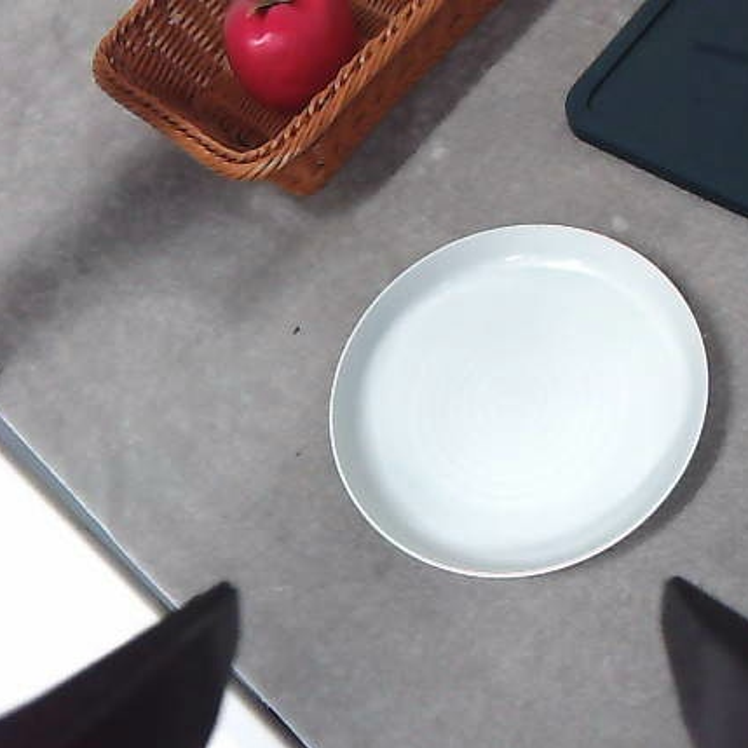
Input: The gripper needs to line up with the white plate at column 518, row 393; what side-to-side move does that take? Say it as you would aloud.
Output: Right by three centimetres.
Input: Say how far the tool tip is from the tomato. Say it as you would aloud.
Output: Forty-three centimetres.
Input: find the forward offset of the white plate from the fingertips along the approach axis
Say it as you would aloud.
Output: Twenty-seven centimetres.
